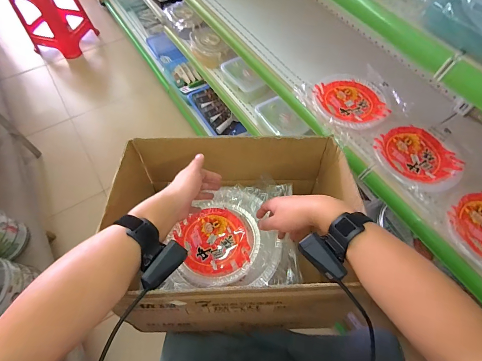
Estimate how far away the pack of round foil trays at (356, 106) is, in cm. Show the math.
Opposite edges: (312, 90), (390, 112)
Real size ≈ 20.3 cm
Size in pixels = √((390 - 312)² + (112 - 90)²) = 81 px
Focal length ≈ 270 px
Distance from the camera = focal length × real size / size in pixels = 270 × 20.3 / 81 = 67.7 cm
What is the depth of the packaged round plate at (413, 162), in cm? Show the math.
Opposite edges: (382, 133), (449, 188)
Real size ≈ 19.0 cm
Size in pixels = √((449 - 382)² + (188 - 133)²) = 87 px
Distance from the camera = focal length × real size / size in pixels = 270 × 19.0 / 87 = 59.0 cm
